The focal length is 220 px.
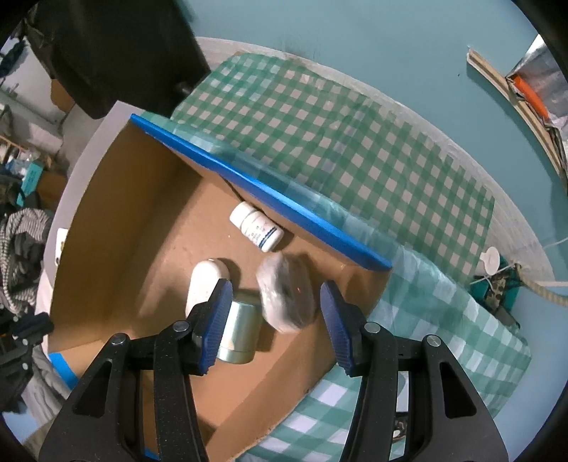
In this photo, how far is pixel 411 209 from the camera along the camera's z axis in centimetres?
54.3

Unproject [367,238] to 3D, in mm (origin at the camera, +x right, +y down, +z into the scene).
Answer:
(96, 10, 214)

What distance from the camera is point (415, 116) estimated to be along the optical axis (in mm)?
521

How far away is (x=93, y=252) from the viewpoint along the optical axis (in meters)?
0.17

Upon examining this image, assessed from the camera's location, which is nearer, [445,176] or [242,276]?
[242,276]

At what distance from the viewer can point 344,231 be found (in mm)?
217

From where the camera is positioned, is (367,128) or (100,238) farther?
(367,128)

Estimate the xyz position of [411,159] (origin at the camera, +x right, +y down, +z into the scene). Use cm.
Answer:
(41.6, -21.4, 55.3)

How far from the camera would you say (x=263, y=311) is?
0.20 metres

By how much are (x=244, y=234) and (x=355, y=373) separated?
0.18m

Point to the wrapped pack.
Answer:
(286, 293)

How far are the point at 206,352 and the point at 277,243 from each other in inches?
6.26

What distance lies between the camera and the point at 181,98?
913 millimetres

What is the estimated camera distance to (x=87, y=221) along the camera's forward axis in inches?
5.95

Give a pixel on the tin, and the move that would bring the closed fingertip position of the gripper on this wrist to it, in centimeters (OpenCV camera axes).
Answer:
(240, 332), offset (-3.3, 5.6, 5.1)

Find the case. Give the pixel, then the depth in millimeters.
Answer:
(206, 284), 197 millimeters

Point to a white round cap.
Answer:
[491,261]

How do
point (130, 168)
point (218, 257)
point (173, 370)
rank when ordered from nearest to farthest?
1. point (173, 370)
2. point (130, 168)
3. point (218, 257)

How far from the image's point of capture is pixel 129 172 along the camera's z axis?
0.17m

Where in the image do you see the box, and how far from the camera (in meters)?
(263, 188), 0.115 meters

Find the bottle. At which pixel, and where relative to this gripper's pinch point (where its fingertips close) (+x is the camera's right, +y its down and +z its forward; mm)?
[256,231], offset (-18, -35, 73)

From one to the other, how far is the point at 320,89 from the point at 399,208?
458mm

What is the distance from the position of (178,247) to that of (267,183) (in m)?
0.12
